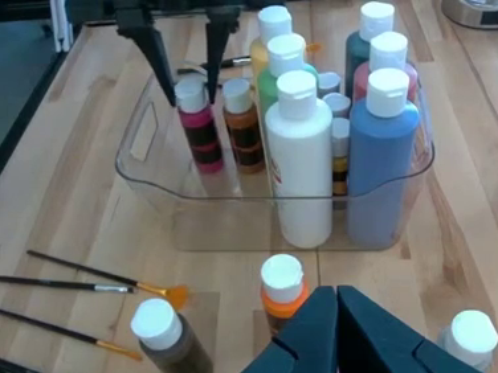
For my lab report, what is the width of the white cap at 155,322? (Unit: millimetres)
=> 31 millimetres
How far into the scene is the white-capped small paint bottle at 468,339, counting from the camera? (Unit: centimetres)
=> 24.3 centimetres
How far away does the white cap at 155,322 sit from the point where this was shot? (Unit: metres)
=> 0.261 metres
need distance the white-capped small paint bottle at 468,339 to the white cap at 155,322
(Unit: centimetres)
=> 18.6 centimetres
